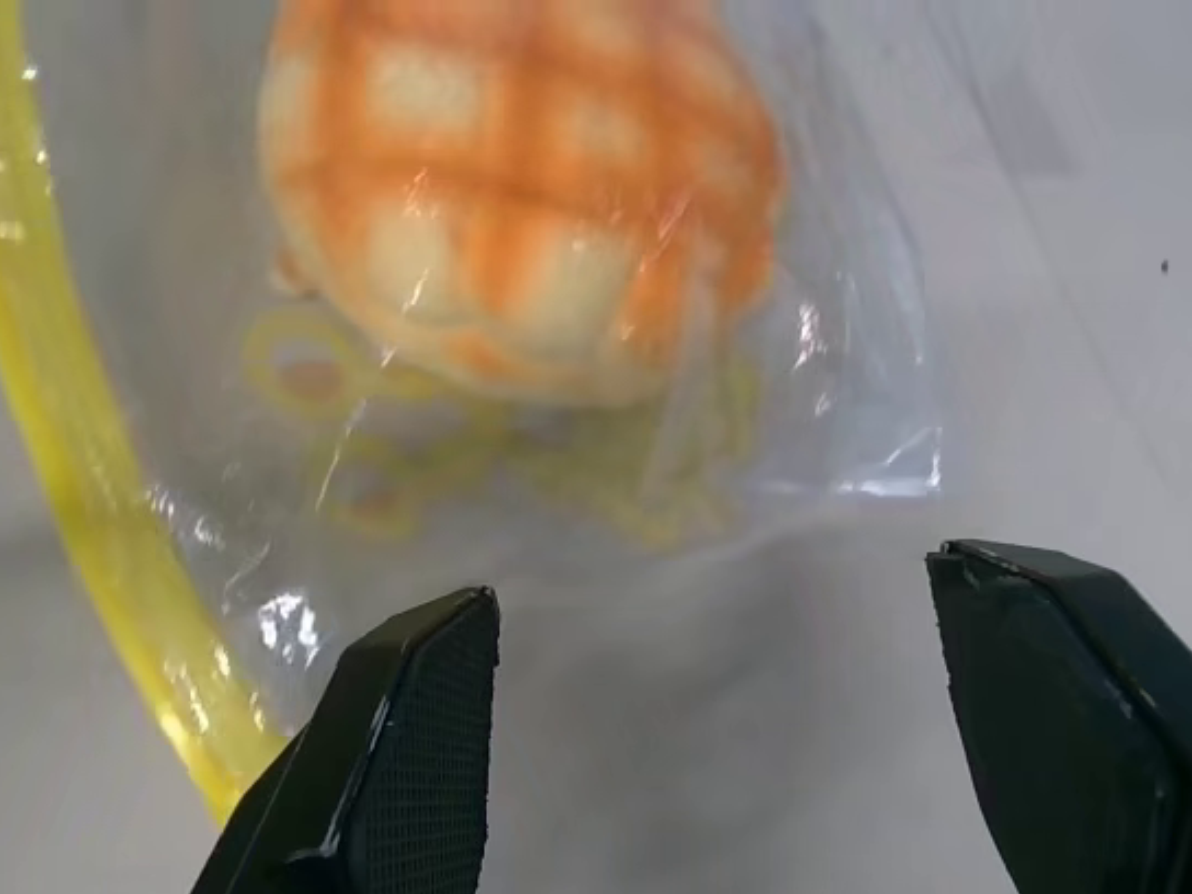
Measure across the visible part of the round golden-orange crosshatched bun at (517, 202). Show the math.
Actual size ≈ 7.4 cm
Opposite edges: (274, 202), (778, 202)
Size in pixels = 778 − 274 = 504 px
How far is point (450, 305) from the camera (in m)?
0.114
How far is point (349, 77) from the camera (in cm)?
10.7
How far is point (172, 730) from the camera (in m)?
0.109
